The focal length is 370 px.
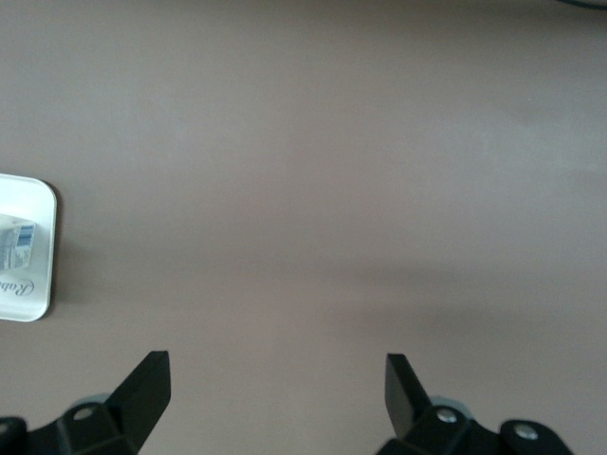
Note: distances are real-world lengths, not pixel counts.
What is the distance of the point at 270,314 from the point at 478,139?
42.2cm

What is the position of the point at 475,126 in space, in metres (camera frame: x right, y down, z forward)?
(0.260, -0.157, 0.559)

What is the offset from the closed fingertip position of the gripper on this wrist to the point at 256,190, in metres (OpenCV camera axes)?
(-0.064, -0.119, 0.394)

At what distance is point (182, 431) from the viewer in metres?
0.60

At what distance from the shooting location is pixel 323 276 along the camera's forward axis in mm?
580

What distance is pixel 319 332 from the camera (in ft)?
1.94

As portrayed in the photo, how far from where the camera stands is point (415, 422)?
10.7cm

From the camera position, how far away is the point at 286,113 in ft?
1.79

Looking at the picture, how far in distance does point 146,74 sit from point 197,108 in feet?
0.28

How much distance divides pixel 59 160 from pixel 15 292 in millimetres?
215

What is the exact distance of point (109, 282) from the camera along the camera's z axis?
0.57 m

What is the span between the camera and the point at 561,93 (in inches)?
21.92

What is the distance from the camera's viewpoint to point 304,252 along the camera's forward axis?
0.57m

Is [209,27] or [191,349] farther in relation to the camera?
[191,349]

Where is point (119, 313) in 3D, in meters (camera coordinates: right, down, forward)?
(-0.295, 0.133, 0.575)

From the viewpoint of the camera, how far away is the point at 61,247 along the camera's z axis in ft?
1.83

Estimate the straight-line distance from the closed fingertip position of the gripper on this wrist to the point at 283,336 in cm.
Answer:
44.2

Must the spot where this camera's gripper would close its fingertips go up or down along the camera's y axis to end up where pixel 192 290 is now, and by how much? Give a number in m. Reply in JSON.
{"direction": "down", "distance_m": 0.037}

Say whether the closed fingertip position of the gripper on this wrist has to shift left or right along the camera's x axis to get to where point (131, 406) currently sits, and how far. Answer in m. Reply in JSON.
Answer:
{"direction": "left", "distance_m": 0.045}

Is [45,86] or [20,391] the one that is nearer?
[45,86]

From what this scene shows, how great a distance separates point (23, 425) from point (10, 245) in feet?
1.74

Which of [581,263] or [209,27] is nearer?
[209,27]

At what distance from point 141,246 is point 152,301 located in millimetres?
89

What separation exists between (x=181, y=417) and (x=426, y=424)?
61.1 centimetres

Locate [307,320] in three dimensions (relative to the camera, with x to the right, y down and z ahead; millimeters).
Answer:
(3, 147, 589)
